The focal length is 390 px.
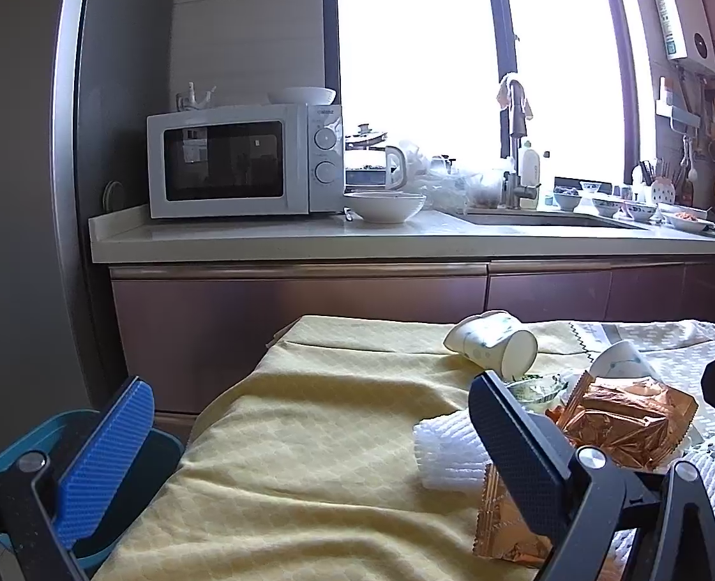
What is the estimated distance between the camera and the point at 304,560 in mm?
177

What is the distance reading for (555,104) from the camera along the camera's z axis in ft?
4.397

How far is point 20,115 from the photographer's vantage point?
0.434 m

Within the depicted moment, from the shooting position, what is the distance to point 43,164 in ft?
1.543

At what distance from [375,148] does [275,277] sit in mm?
619

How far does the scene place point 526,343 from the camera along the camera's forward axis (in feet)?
1.199

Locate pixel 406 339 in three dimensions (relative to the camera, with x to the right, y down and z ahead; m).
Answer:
(0.059, 0.059, 0.466)

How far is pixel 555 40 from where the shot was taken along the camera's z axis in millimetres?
1256

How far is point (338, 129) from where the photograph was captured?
2.650ft

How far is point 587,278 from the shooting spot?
756mm

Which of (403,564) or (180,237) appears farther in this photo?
(180,237)

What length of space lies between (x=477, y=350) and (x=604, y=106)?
165.3 cm

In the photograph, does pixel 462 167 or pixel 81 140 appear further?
pixel 462 167

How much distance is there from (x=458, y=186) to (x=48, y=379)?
121.4 cm

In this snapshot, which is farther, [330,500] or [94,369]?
[94,369]

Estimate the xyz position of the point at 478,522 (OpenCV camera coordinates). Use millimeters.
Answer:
(73, 133, 190)

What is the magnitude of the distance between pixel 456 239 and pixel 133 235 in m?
0.610

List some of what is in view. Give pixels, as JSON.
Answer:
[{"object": "bin", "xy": [140, 467]}]
